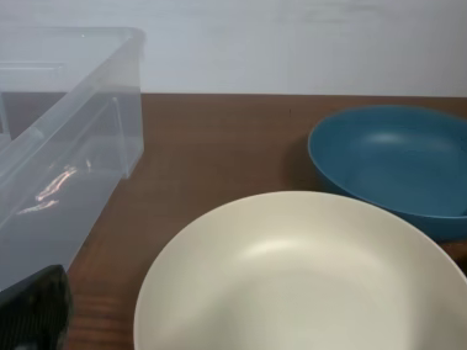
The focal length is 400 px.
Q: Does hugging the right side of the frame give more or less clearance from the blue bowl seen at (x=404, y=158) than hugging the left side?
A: less
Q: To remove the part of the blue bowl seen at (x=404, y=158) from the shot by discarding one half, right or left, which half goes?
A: right
